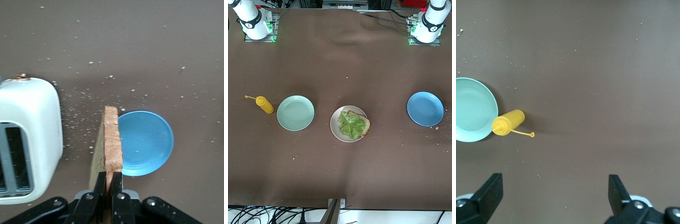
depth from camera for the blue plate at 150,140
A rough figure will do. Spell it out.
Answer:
fifty-one centimetres
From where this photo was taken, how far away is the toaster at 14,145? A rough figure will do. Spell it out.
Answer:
thirty-four centimetres
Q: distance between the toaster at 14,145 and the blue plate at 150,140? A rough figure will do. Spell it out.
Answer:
thirty-three centimetres
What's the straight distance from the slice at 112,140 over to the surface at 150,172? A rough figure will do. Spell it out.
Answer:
thirty-eight centimetres
